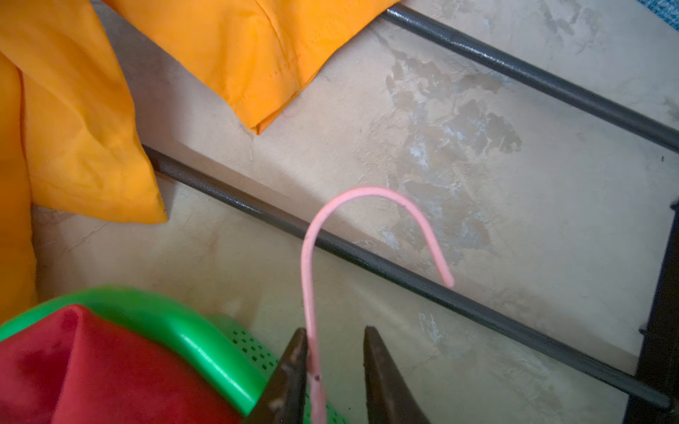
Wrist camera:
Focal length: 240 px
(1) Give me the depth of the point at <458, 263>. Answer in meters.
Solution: 0.195 meters.
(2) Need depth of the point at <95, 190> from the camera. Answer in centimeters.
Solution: 16.5 centimeters.
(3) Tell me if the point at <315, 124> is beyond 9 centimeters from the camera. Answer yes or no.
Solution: Yes.
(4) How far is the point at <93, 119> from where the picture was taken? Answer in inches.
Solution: 5.3 inches.
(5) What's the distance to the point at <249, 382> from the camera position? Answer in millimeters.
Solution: 99 millimeters.
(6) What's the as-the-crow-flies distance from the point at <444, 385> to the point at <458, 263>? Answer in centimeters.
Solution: 8.8 centimeters.
